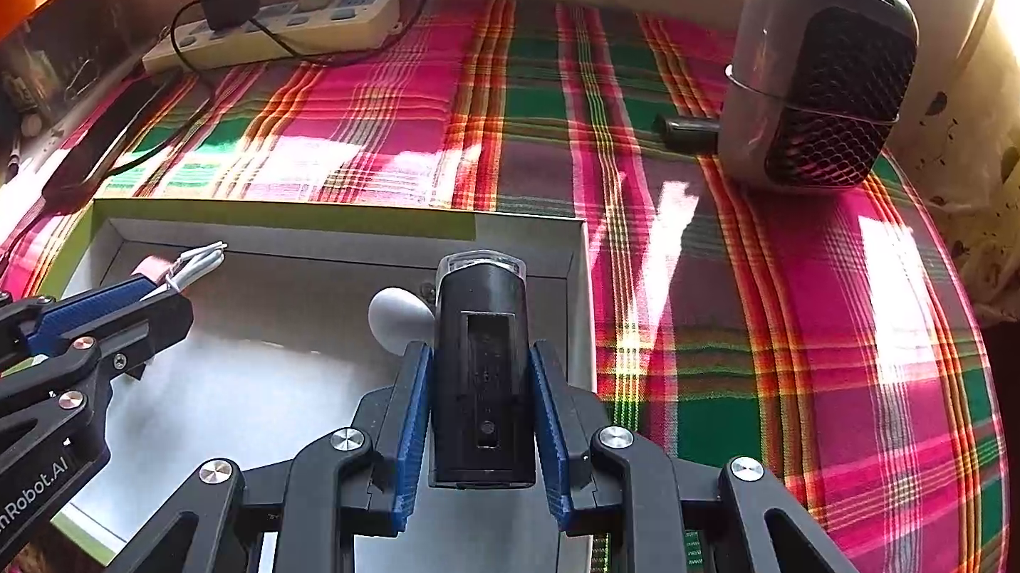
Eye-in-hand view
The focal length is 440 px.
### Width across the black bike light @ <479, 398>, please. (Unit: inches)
about 0.9 in

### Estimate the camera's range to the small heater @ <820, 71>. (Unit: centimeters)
about 13.6 cm

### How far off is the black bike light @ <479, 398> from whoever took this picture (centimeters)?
about 10.1 cm

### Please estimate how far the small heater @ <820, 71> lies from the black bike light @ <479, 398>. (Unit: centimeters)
about 19.1 cm

